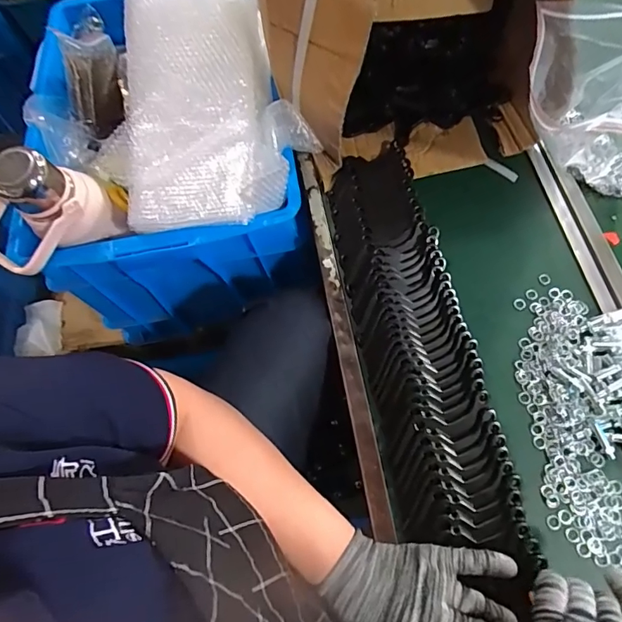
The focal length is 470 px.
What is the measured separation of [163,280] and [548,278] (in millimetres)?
499

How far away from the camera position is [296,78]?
1.837 feet

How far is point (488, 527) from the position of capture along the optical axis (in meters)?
0.402

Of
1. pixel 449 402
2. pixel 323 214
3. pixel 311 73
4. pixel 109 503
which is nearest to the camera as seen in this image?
pixel 109 503

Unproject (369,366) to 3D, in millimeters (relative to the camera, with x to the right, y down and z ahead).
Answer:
(64, 60, 500)

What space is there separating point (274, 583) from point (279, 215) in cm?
40.5

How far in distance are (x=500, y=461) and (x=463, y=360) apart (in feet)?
0.328

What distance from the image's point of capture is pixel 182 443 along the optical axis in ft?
1.284

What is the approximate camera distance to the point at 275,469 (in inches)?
16.48

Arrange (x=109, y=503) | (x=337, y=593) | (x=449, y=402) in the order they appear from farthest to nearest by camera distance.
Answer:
1. (x=449, y=402)
2. (x=337, y=593)
3. (x=109, y=503)

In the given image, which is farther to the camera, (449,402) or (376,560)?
(449,402)

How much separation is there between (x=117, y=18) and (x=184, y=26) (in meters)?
0.359

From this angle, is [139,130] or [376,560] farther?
[139,130]

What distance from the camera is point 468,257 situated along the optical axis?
54.3 cm

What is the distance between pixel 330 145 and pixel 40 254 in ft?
1.227

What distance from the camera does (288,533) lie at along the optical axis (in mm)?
397

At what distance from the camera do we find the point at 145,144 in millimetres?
575

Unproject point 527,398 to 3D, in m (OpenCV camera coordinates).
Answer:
(0.221, 0.089, 0.465)

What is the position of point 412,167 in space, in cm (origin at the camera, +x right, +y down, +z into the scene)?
(13.1, -18.3, 59.1)

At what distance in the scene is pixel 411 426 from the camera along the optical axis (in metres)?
0.445

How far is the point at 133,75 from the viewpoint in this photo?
1.908 feet

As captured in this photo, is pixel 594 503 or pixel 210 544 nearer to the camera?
pixel 210 544

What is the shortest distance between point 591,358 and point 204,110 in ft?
1.675
